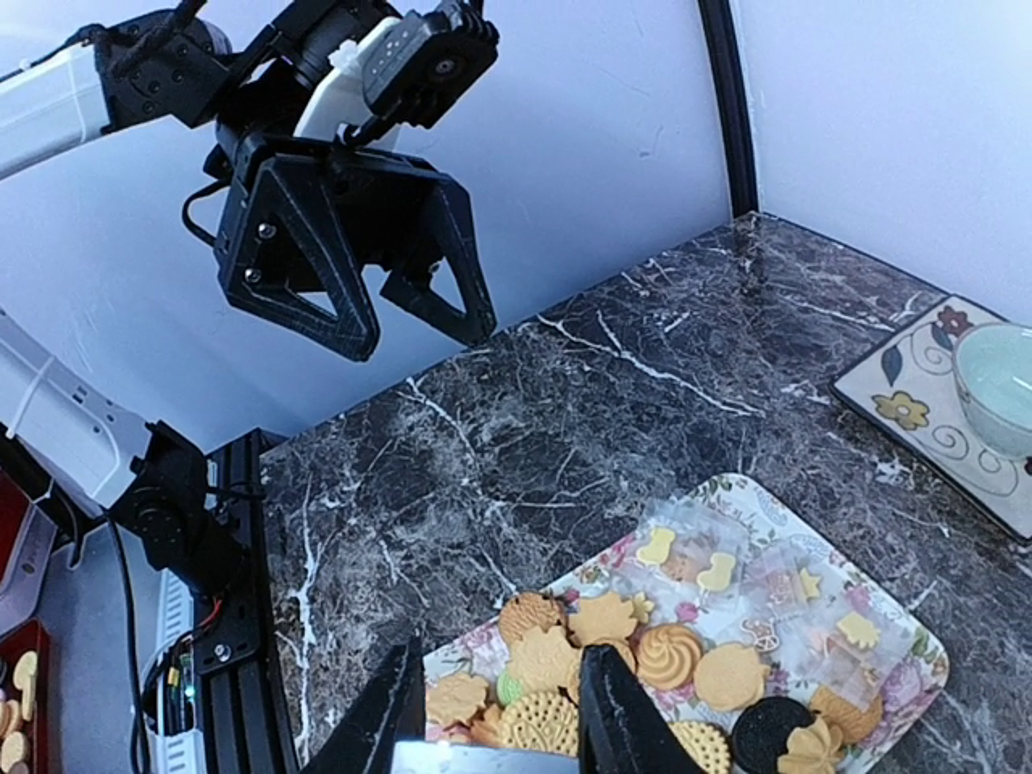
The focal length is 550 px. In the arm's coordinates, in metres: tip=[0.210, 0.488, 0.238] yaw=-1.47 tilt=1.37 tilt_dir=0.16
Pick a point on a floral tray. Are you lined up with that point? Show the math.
Floral tray: at (911, 686)
Spot straight below the gripper: below the image
Gap right in the image ≈ 0.175 m
Gap up in the image ≈ 0.030 m
Image right, in the arm's axes = (cos(yaw), sin(yaw)) = (cos(-1.47), sin(-1.47)) = (0.101, -0.995)
Image up, in the arm's axes = (-sin(yaw), cos(yaw)) = (0.995, 0.101)
Move = gap right * image right + gap up * image up = 0.175 * (0.101, -0.995) + 0.030 * (0.995, 0.101) = (0.048, -0.171) m
Target = tip + move = (0.210, 0.488) + (0.048, -0.171) = (0.258, 0.317) m
Length of the move = sqrt(0.048^2 + (-0.171)^2) = 0.178 m
Lined up (within 0.02 m)? 0.178 >= 0.02, so no
